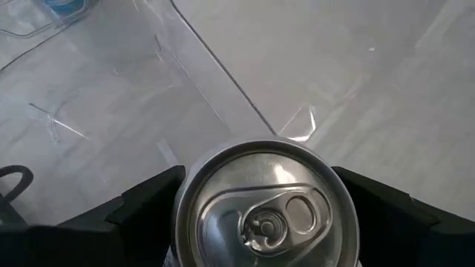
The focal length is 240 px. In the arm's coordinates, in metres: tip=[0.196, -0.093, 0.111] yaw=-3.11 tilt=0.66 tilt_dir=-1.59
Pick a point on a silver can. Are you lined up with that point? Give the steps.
Silver can: pixel (264, 214)
Spot straight below the gripper: (261, 177)
Error right in the picture: about -0.003 m
Error up in the picture: about -0.016 m
Picture right, in the arm's axes = (cos(yaw), sin(yaw)) = (cos(-3.11), sin(-3.11)) = (-1.000, -0.032)
Picture up, in the arm's axes = (-sin(yaw), cos(yaw)) = (0.032, -1.000)
Move = error right * picture right + error up * picture up = -0.003 * (-1.000, -0.032) + (-0.016) * (0.032, -1.000) = (0.002, 0.016) m
Goal = tip + move = (0.196, -0.093) + (0.002, 0.016) = (0.198, -0.077) m
Distance to move = sqrt(0.002^2 + 0.016^2) = 0.016 m
Lined up (within 0.02 m)? 0.016 < 0.02, so yes
